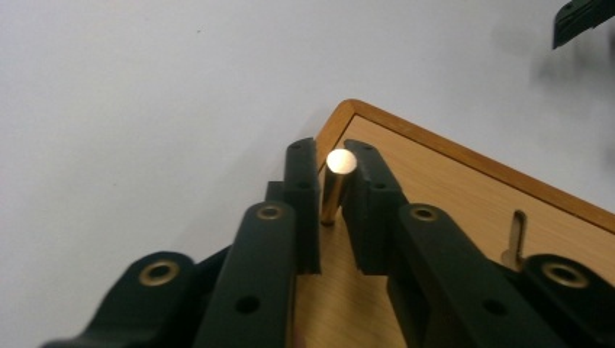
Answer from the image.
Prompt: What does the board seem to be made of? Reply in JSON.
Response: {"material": "wood"}

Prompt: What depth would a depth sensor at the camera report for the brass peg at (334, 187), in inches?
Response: 3.7 inches

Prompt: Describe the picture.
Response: A dark robot gripper holds a shiny metal peg over a wooden board with a raised edge, which lies on a pale surface.

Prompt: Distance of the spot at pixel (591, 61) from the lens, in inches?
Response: 8.7 inches

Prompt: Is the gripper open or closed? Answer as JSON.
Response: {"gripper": "closed around an object"}

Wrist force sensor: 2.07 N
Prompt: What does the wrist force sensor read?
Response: 2.07 N

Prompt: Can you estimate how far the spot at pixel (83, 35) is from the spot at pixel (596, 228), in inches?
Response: 10.6 inches

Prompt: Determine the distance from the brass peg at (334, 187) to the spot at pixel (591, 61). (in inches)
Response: 9.7 inches

